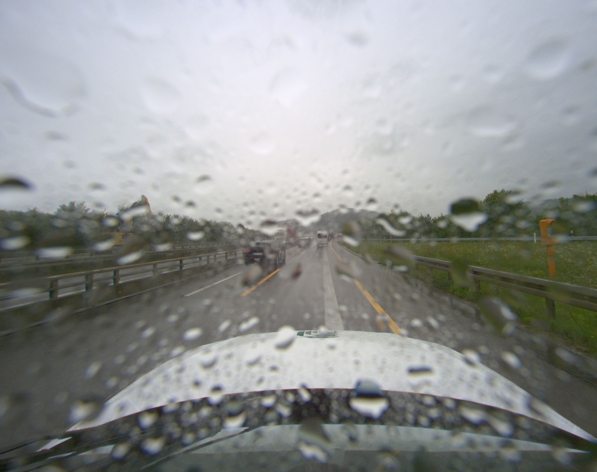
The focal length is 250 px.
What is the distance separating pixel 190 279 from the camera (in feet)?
33.3

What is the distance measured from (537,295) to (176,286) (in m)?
9.68

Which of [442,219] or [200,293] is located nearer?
[200,293]

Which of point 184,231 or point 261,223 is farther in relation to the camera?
point 184,231

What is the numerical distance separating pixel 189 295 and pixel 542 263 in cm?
1271

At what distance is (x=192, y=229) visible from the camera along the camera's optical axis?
7533 centimetres

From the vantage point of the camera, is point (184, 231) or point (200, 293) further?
point (184, 231)

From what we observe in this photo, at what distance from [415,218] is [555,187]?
50710 mm

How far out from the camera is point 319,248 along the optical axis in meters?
41.7

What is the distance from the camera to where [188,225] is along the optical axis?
243 feet

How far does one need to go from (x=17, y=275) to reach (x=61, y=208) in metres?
39.8

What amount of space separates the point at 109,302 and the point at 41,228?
140ft

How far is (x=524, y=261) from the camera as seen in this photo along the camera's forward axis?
999cm

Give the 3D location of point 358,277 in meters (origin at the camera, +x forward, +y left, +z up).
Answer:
(9.59, -2.35, -1.56)

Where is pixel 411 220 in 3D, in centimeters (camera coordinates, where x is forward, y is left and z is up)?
(5590, -2581, 344)

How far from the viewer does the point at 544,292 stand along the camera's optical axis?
4.02m

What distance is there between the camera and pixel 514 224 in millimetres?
31004

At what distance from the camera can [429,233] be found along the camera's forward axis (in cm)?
4913

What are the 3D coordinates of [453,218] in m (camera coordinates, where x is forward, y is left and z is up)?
(42.06, -26.79, 2.95)

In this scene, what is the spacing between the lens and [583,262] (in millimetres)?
8602

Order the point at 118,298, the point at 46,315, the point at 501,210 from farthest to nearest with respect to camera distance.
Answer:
the point at 501,210 → the point at 118,298 → the point at 46,315

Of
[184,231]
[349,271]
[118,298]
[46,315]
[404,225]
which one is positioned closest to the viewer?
[46,315]

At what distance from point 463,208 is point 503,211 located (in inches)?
255
